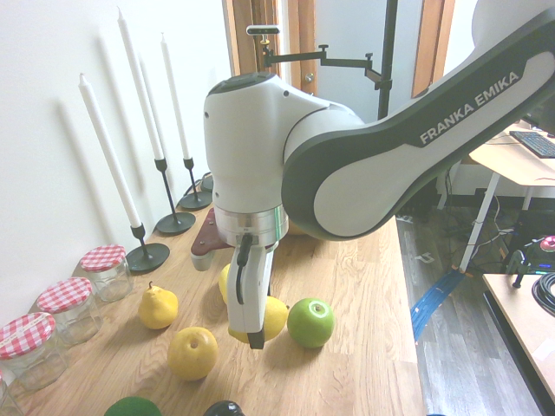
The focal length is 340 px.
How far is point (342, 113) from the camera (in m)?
0.339
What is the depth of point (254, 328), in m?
0.373
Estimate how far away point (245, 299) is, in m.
0.358
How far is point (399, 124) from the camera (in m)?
0.258
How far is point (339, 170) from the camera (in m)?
0.260
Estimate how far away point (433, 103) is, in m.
0.255
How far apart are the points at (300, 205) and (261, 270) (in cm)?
12.2
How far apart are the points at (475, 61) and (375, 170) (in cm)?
10.9
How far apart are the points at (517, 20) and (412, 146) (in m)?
0.121
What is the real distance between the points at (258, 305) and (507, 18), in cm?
33.1
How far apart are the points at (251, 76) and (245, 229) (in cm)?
15.8
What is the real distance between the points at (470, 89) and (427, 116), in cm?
3.5
